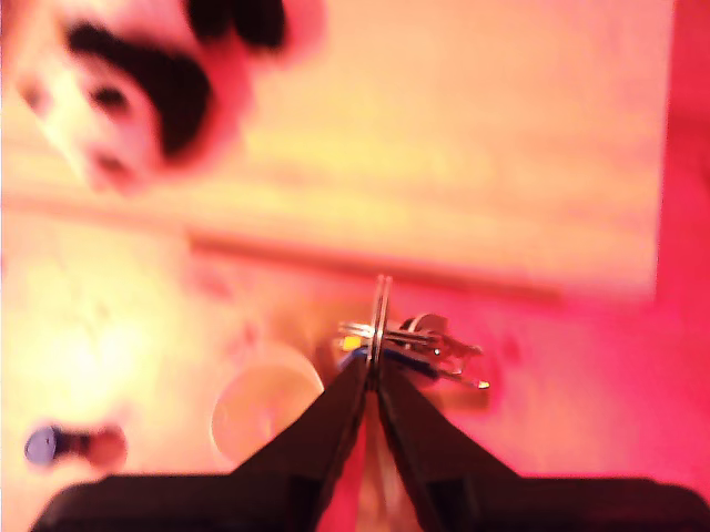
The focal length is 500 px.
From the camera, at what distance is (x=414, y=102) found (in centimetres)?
32.1

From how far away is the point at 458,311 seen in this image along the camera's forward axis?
0.42 meters

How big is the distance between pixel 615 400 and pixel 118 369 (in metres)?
0.42

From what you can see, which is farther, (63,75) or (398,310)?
(398,310)

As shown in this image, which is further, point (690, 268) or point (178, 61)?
point (690, 268)

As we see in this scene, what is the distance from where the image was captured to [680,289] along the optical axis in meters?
0.40

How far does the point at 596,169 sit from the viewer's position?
0.946ft

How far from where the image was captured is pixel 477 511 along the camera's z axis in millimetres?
53

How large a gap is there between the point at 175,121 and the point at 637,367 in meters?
0.37

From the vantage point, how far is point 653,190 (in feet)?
0.92

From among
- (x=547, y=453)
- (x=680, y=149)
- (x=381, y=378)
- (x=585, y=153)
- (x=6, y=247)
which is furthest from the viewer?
(x=6, y=247)

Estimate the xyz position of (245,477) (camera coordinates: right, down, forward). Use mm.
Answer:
(-13, 24, 58)

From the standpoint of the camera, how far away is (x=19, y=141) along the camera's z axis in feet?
1.22

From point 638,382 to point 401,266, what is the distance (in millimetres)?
219

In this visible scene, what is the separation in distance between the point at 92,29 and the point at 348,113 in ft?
0.53

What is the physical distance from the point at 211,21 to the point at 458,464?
33.0 centimetres

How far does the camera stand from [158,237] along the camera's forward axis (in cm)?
49.4

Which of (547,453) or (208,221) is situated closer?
(208,221)

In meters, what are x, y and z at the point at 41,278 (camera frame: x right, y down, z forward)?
(-0.318, 0.013, 0.505)

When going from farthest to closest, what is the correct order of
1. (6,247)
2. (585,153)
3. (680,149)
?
(6,247)
(680,149)
(585,153)

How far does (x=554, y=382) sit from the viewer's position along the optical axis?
392 mm

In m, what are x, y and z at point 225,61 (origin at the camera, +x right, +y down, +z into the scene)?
(-0.095, -0.144, 0.356)

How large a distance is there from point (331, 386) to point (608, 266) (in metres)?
0.22
